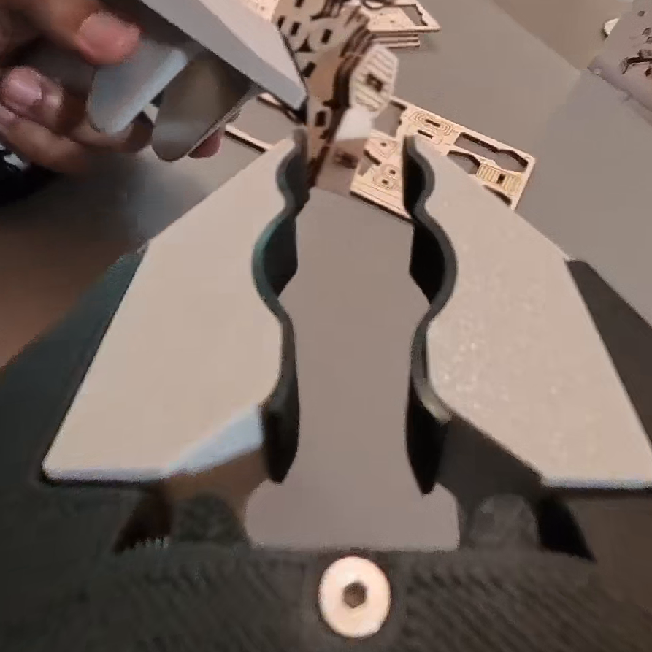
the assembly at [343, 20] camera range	14.5 centimetres
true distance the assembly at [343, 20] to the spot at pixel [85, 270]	14.4 centimetres
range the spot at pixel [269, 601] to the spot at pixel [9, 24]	20.7 centimetres
